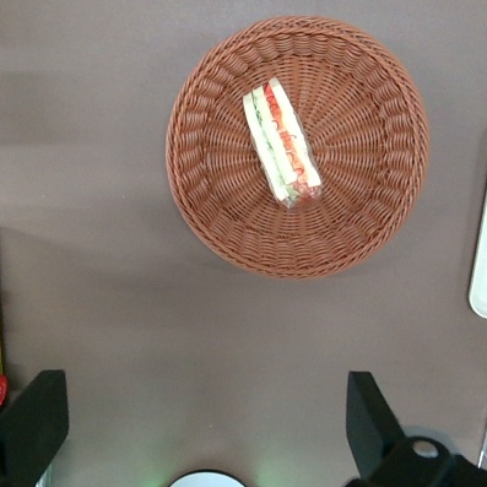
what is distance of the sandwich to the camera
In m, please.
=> 0.488
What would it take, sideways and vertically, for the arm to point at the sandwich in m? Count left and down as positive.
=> -0.051, -0.082
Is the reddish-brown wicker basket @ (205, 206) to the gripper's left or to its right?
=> left
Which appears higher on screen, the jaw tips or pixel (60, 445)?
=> the jaw tips
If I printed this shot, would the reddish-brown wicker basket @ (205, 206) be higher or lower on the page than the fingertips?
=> higher
